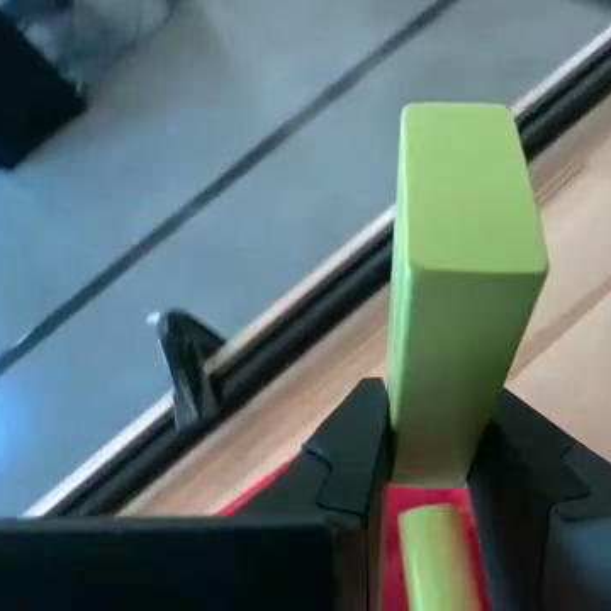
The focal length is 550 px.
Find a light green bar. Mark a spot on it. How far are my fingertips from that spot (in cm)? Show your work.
Where the fingertips would meet: at (424, 406), depth ≈ 11.0 cm
Light green bar: at (469, 252), depth ≈ 6.1 cm
Forward = object depth − fingertip depth = 6.1 − 11.0 = -4.9 cm
Right of the fingertips ≈ 0.0 cm
Down from the fingertips ≈ -2.6 cm
Straight-line distance = √(forward² + right² + down²) = √((-4.9)² + 0.0² + (-2.6)²) = 5.5 cm
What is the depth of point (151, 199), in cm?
200.4
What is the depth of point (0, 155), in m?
2.477
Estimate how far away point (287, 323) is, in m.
0.326
